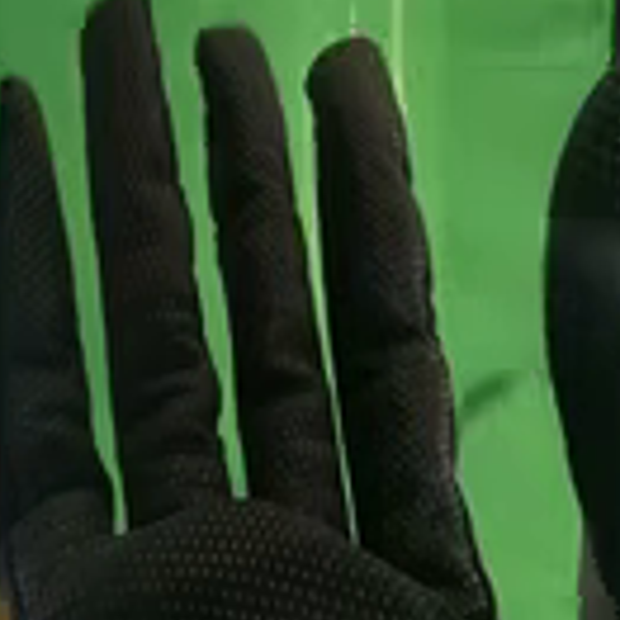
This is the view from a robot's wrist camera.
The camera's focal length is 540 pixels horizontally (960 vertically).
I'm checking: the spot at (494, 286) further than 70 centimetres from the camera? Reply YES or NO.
YES
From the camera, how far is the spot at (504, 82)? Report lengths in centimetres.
approx. 130.5 centimetres
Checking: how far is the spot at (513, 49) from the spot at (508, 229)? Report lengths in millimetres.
approx. 235 millimetres
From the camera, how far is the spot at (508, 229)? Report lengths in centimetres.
approx. 133.9 centimetres
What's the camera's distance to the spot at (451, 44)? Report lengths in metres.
approx. 1.280 metres
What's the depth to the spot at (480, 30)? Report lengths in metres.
approx. 1.285 metres
